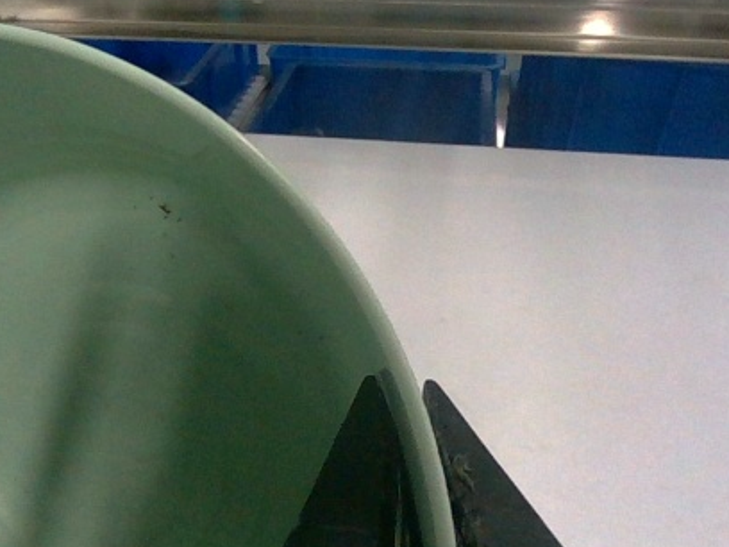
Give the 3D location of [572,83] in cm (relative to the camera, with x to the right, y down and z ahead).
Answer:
(23.0, -21.1, 78.6)

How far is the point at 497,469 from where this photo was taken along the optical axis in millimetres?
79

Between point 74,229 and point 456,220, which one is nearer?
point 74,229

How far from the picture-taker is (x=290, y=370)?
0.333 ft

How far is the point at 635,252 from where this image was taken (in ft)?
1.55

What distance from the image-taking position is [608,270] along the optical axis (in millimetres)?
461

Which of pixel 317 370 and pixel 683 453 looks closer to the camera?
pixel 317 370

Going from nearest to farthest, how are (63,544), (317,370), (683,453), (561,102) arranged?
(317,370) → (63,544) → (683,453) → (561,102)

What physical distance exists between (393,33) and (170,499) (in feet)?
1.40

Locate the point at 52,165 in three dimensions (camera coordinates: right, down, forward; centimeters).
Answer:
(-4.6, -1.6, 10.3)

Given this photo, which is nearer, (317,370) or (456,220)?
(317,370)

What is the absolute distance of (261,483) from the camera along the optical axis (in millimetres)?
110

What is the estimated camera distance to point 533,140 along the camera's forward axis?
0.88 m

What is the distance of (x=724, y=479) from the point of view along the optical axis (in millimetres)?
362

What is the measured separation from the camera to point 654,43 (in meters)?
0.47

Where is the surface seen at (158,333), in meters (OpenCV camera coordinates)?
(-0.033, 0.010, 0.115)

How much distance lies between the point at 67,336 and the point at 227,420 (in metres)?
0.03

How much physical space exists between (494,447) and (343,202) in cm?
21.1

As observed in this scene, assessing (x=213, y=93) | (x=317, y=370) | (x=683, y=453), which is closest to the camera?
(x=317, y=370)

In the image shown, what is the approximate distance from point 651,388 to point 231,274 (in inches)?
13.68

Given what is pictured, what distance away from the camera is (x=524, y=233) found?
19.11 inches

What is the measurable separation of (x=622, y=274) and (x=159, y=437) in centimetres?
39.9

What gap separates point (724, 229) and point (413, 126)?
33.28 inches
